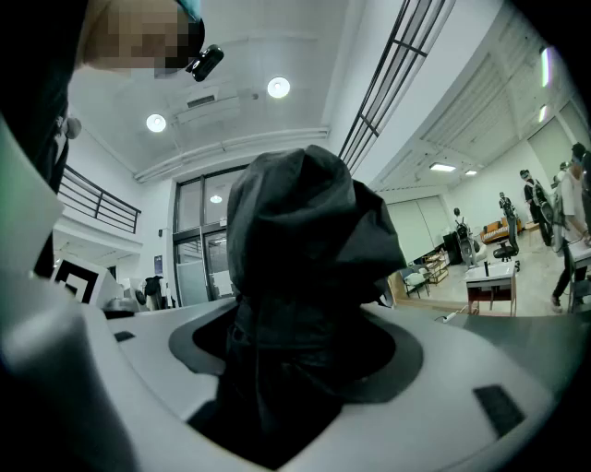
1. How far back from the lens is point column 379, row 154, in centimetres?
Estimated at 191.0 centimetres.
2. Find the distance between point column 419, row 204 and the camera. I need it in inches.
The depth is 144.7 inches.
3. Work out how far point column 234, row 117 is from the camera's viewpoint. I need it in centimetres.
The camera is 268.4 centimetres from point column 234, row 117.
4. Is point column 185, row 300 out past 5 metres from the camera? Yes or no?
No.
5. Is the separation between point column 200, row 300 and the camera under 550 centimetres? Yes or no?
Yes.
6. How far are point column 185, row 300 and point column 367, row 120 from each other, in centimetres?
I'd say 564.9 centimetres.
